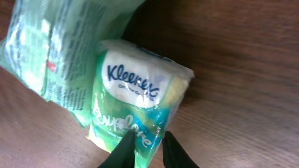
My fingers need to get to the tissue pack @ (139, 93). Left or right, up or down, forward or back, by how much each?

0.2 inches to the left, 1.4 inches up and 0.2 inches back

